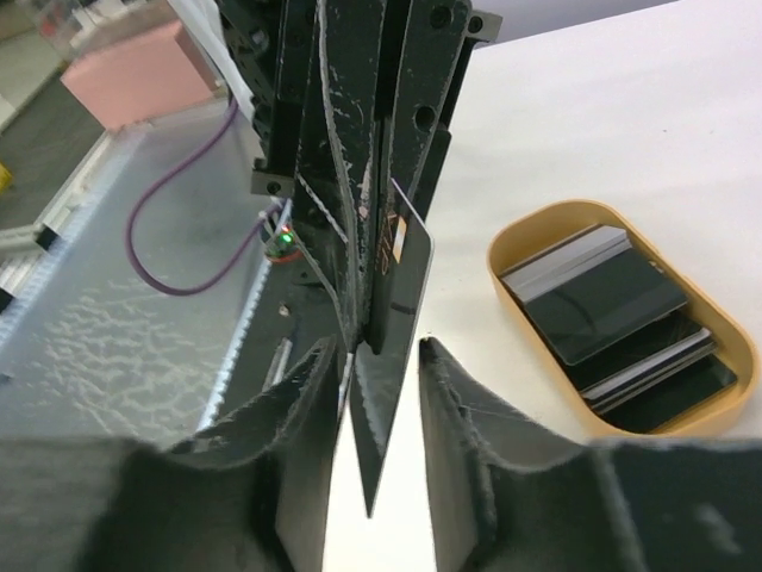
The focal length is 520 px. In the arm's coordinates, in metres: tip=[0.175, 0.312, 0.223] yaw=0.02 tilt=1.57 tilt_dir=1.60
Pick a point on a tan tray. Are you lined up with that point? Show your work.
Tan tray: pixel (531, 235)
Where the gripper would land if lowered straight down: (389, 364)
Error right in the picture ≈ 0.060 m
Error up in the picture ≈ 0.203 m
Picture right, in the arm's axes = (cos(yaw), sin(yaw)) = (cos(0.02), sin(0.02)) = (1.000, 0.020)
Picture up, in the arm's axes = (-sin(yaw), cos(yaw)) = (-0.020, 1.000)
Move = error right · picture right + error up · picture up = 0.060 · (1.000, 0.020) + 0.203 · (-0.020, 1.000) = (0.056, 0.204) m
Goal = tip + move = (0.175, 0.312) + (0.056, 0.204) = (0.231, 0.516) m
Length of the move = √(0.056² + 0.204²) = 0.212 m
Lined up (within 0.02 m)? 0.212 ≥ 0.02, so no
